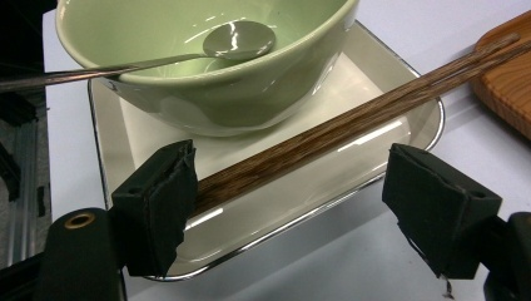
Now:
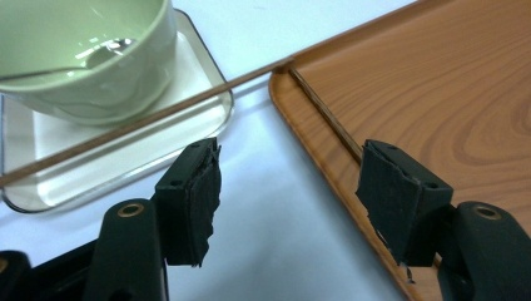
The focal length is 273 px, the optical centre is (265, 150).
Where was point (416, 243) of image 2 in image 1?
on the gripper
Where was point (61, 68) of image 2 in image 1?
[167, 57]
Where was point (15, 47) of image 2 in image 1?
[120, 25]
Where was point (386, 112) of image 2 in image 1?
out of view
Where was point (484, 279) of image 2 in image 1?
on the gripper
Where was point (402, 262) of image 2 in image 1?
on the gripper
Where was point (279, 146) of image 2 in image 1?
[518, 174]
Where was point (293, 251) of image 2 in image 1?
out of view
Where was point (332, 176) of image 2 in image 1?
out of view
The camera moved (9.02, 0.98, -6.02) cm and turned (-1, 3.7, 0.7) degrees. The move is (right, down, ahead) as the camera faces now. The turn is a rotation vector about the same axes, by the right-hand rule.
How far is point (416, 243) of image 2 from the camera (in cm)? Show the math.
Same point in image 1: it moves with the camera, so can't triangulate
Estimated depth ≈ 7.6 cm
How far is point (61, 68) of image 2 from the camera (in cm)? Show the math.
Same point in image 1: (167, 57)
Lens distortion: small
Without the rotation = (167, 57) rotated by (1, -3.7, -0.7) degrees = (145, 50)
Parallax in x = 145 - 61 = 84 px
Pixels from centre = 145 - 265 = -120 px
Depth = (focal length · move right - pixels from centre · move ahead) / parallax = (273 · 9.02 - (-120) · (-6.02)) / 84 = (2462.46 - 722.4) / 84 = 1740.06 / 84 = 20.7 cm
